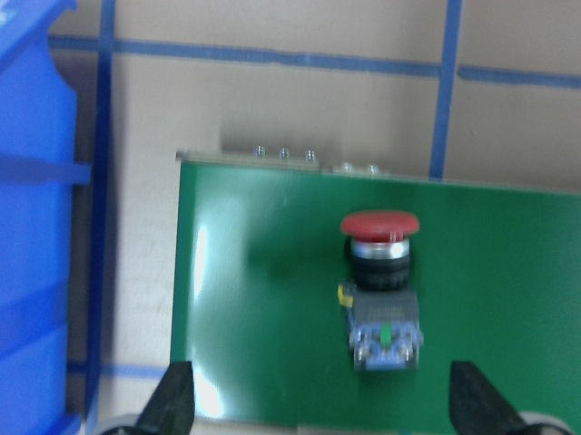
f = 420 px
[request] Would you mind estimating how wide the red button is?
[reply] 0.018 metres, roughly.
